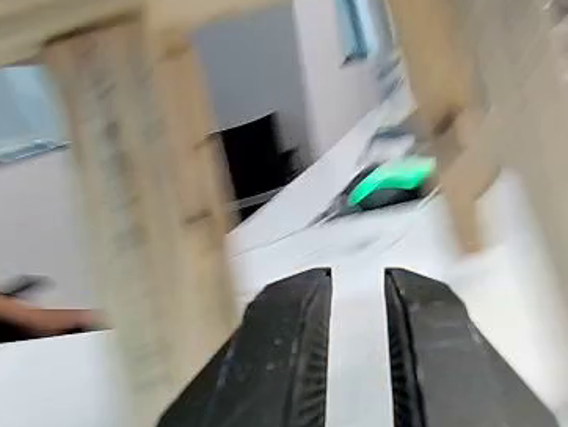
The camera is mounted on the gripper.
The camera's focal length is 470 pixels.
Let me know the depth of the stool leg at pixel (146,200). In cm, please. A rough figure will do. About 18 cm.
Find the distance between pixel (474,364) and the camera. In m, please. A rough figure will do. Estimated at 0.06 m.
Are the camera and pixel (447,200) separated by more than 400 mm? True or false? False
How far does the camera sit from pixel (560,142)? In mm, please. It's roughly 162 mm from the lens.
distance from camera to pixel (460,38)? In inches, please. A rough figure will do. About 7 in from the camera.
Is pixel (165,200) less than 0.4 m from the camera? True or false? True
